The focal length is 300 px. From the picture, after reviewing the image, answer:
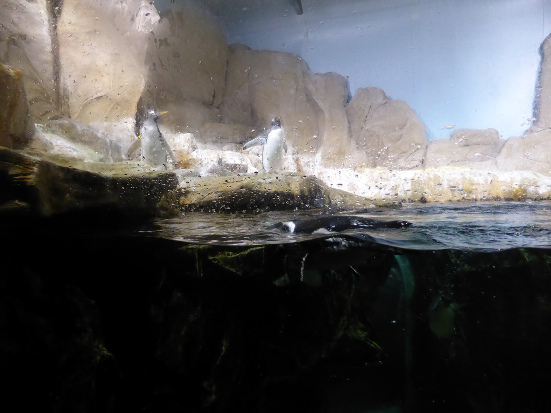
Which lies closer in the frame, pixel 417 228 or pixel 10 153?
pixel 10 153

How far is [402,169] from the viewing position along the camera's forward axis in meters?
7.04

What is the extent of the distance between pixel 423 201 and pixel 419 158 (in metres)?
1.32

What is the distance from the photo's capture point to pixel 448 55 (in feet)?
16.3

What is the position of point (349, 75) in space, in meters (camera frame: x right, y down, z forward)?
(1.19, -2.11, 4.79)

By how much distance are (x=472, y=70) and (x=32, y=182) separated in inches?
244

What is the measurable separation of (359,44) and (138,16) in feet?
13.0

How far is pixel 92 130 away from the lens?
6727mm

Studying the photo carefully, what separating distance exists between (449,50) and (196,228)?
5.05m

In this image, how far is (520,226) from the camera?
3084mm

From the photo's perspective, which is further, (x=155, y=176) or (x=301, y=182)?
(x=301, y=182)

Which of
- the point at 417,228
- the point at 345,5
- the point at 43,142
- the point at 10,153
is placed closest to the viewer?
the point at 10,153

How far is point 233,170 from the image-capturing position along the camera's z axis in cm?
700

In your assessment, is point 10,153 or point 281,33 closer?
point 10,153

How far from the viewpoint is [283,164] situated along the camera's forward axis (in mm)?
7301

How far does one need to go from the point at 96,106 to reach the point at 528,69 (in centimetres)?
893

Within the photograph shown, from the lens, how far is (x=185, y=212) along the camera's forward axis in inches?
149

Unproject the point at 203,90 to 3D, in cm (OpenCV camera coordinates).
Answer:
(-144, -232, 595)

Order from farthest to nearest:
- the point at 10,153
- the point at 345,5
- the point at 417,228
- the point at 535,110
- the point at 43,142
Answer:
the point at 535,110
the point at 345,5
the point at 43,142
the point at 417,228
the point at 10,153

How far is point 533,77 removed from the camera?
5.21 m

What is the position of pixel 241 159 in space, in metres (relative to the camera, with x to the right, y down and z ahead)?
(-0.91, -1.26, 8.07)

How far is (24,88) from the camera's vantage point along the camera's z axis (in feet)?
11.8

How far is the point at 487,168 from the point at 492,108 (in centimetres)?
486
